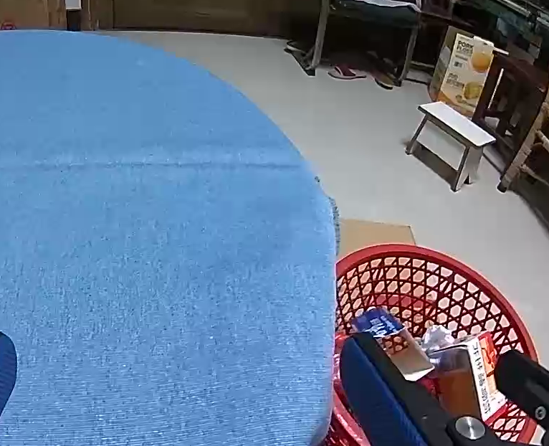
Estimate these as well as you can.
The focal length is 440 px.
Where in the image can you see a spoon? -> No spoon in view.
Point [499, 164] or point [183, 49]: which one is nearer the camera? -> point [499, 164]
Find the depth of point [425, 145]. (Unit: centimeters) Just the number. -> 176.1
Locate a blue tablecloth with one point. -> [3, 227]
